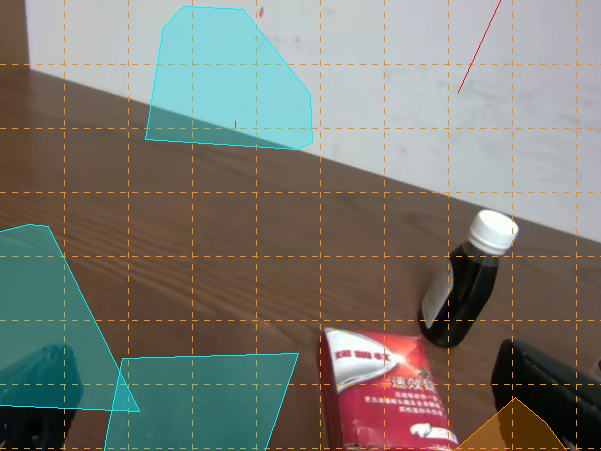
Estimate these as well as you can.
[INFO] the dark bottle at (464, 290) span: 0.116 meters
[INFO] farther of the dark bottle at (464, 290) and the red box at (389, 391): the dark bottle
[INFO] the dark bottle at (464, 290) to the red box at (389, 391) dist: 0.112 meters
